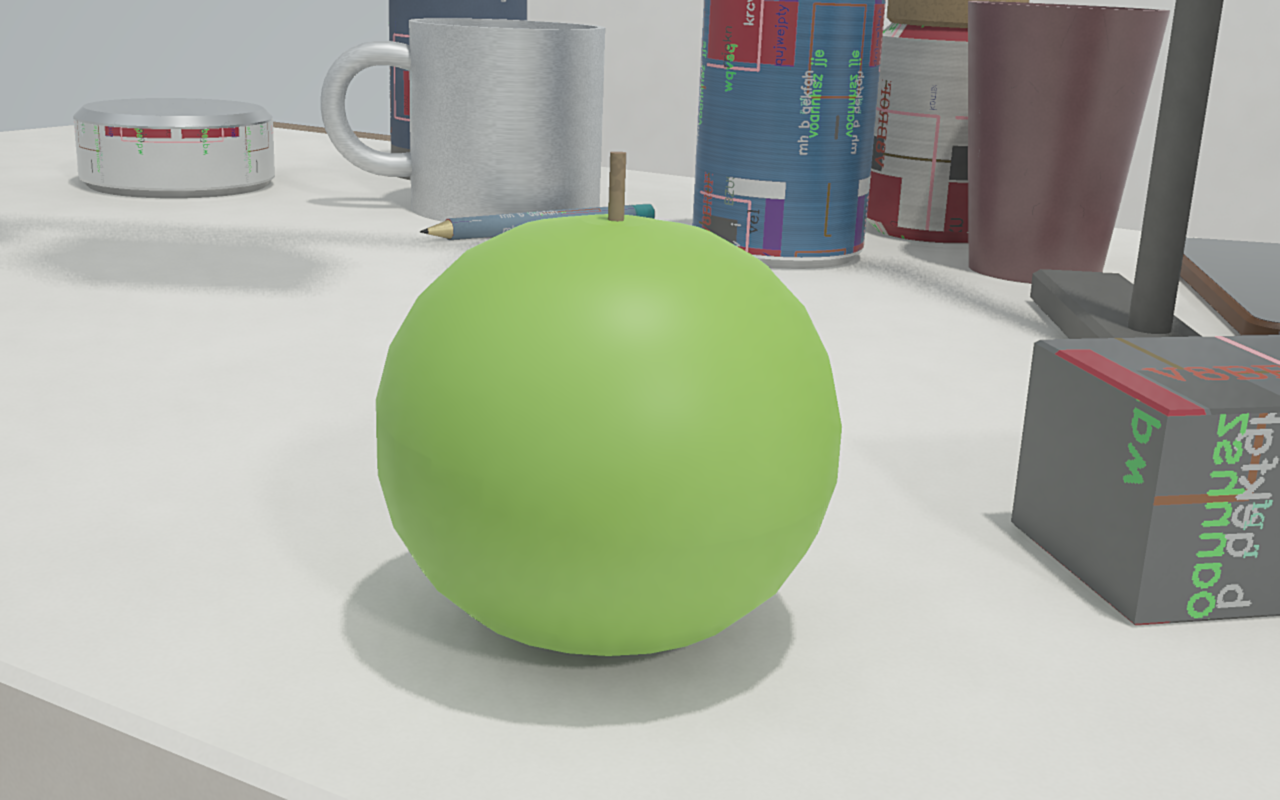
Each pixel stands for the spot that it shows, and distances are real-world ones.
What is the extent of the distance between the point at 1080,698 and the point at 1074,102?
0.311 m

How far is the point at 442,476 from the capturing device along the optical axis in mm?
192

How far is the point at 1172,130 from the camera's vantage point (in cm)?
37.1

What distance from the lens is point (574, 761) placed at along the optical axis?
0.624 feet

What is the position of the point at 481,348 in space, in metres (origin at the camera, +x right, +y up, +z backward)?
(-0.022, 0.007, -0.190)

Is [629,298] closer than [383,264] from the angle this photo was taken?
Yes

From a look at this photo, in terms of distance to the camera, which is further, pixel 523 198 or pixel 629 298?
pixel 523 198

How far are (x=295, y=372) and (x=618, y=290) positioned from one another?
7.48 inches

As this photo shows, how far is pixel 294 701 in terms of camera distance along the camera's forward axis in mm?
202

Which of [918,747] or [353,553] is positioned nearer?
[918,747]

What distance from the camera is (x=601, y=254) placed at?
0.643 ft

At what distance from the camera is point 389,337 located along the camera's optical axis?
396 millimetres

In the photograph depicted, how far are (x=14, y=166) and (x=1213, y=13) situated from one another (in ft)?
1.781

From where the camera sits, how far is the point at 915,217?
1.853 feet

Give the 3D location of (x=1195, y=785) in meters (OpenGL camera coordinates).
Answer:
(0.076, -0.053, -0.190)

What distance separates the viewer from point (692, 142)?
1042 millimetres

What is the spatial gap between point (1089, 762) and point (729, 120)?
340mm
